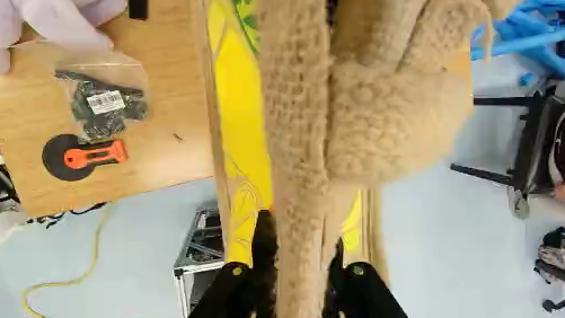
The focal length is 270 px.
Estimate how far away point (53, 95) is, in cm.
49.3
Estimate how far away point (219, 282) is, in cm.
12.0
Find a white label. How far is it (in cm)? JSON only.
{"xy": [108, 102], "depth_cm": 48.8}
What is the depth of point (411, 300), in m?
1.613
